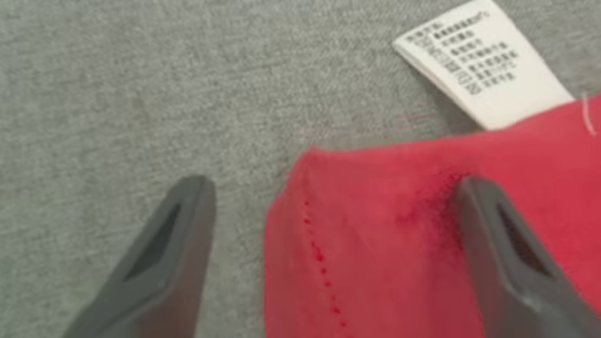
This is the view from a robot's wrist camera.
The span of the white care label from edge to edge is 29 mm.
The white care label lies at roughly 129 mm from the camera.
